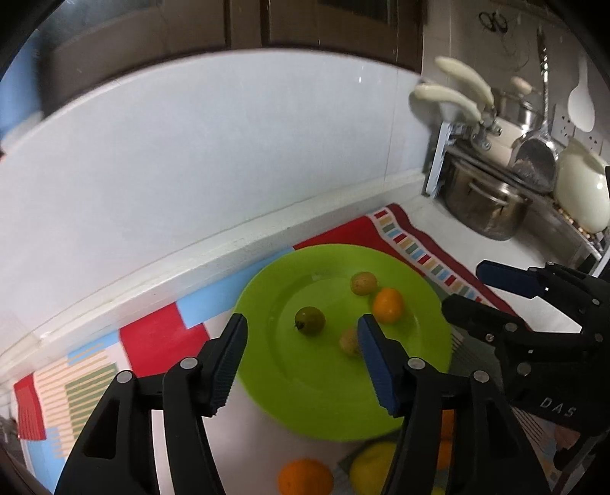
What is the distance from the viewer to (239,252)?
262 mm

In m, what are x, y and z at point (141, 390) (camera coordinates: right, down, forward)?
(-0.058, 0.048, 0.060)

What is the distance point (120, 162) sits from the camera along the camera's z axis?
142 mm

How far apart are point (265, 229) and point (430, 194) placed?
359 mm

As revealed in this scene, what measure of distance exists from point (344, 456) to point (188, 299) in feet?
0.735

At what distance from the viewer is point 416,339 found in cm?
20.7

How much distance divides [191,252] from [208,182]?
0.263 feet

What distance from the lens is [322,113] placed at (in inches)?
8.98

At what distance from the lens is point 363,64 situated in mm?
207

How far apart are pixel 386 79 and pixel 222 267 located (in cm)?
33.1

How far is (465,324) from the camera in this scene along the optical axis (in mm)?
105

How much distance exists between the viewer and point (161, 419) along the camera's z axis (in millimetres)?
152

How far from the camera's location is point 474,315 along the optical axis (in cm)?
10.0

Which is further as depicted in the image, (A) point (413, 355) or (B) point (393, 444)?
(A) point (413, 355)

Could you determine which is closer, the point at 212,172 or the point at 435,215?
the point at 212,172

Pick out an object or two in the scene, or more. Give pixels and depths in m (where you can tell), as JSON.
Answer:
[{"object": "lime green plate", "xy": [305, 396], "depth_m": 0.172}, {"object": "dark green fruit", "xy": [310, 321], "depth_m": 0.209}, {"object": "yellow fruit", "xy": [372, 468]}, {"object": "steel pot", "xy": [482, 202], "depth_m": 0.311}, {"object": "small orange fruit", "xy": [388, 305], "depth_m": 0.219}]

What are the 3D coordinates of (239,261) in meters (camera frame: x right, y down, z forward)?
(-0.074, 0.004, 0.268)

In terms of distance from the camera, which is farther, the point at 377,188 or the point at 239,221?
the point at 377,188
